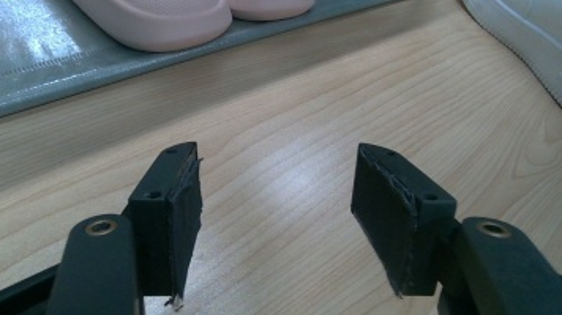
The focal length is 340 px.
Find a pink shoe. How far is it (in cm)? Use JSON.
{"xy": [158, 18], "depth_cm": 20.5}
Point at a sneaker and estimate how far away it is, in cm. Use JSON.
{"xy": [535, 16], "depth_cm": 33.2}
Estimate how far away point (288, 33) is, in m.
0.286
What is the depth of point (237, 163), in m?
0.200
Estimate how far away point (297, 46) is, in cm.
27.8
